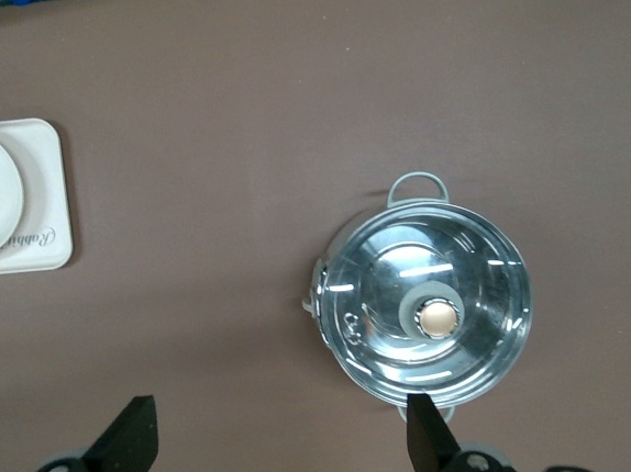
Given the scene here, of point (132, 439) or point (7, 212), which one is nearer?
point (132, 439)

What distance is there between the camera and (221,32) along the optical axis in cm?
60.3

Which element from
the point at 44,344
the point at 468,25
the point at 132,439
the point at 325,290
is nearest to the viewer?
the point at 132,439

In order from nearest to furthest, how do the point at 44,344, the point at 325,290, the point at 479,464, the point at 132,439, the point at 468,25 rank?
the point at 479,464
the point at 132,439
the point at 325,290
the point at 468,25
the point at 44,344

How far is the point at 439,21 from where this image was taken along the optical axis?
59.5 cm

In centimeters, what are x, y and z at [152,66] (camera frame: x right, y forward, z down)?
(-23.3, 60.8, -24.3)

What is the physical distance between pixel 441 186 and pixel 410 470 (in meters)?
0.42

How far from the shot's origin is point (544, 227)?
606 mm

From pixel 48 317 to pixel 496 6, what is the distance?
31.05 inches

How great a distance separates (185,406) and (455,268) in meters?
0.44

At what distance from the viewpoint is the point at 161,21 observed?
60.5 cm

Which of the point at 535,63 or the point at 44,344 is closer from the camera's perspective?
the point at 535,63

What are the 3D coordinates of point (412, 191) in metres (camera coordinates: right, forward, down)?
(0.138, 0.608, -0.063)

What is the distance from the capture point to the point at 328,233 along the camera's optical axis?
2.015 ft

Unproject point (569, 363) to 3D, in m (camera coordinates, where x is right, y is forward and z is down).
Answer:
(0.372, 0.616, 0.187)

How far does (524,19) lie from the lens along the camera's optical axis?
592 millimetres

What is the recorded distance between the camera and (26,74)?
613 millimetres

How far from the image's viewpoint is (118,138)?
2.017ft

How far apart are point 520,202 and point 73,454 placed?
2.531 feet

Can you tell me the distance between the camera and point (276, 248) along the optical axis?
0.62 m

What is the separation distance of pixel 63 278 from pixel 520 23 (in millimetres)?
752

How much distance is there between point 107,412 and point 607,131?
839mm

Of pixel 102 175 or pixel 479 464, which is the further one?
pixel 102 175
